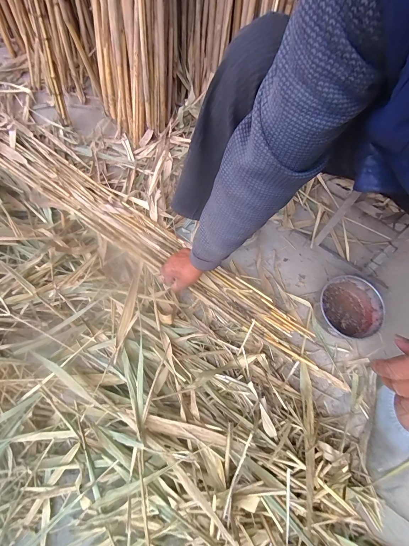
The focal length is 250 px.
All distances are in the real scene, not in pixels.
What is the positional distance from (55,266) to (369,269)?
0.833 meters

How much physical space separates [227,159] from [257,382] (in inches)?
19.58

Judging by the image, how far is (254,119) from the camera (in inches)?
11.56

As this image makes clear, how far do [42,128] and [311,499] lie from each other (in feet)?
3.874

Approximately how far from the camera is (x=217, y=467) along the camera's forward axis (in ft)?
1.539

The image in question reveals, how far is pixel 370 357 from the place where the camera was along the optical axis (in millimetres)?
653

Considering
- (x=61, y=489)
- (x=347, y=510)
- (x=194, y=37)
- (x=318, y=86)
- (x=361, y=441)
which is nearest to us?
(x=318, y=86)

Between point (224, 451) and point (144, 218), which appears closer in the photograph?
point (224, 451)

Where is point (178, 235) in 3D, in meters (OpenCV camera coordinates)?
(-0.072, -0.103, 0.704)

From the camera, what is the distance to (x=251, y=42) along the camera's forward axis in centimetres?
29.5

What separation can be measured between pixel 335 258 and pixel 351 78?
1.941 ft

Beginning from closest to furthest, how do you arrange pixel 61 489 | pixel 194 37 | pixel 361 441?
pixel 61 489
pixel 361 441
pixel 194 37

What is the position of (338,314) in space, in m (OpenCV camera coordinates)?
(0.364, 0.112, 0.687)

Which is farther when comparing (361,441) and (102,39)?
(102,39)

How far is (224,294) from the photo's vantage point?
0.652m

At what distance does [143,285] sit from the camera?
2.284 feet

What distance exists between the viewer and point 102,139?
84.1 cm

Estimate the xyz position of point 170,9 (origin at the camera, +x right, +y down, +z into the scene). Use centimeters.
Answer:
(-8.8, -68.9, 66.4)

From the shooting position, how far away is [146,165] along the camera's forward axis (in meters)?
0.783

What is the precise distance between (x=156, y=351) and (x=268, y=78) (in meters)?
0.541

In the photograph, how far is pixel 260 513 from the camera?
0.473m

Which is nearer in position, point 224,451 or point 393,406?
point 224,451

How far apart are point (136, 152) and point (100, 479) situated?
870 millimetres
